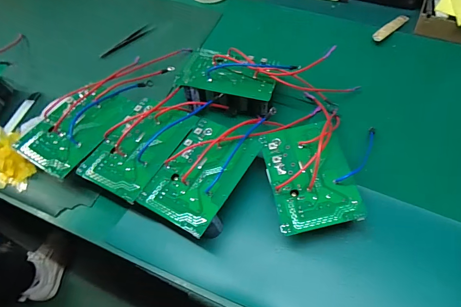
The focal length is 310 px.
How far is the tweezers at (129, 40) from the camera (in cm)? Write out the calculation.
Edge pixels: (99, 57), (150, 27)
Real size across the view ≈ 12.7 cm
Size in the image = sqrt((150 - 99)^2 + (57 - 27)^2) = 59 px
Distance = focal length * real size / size in the image = 310 * 12.7 / 59 = 66.7 cm
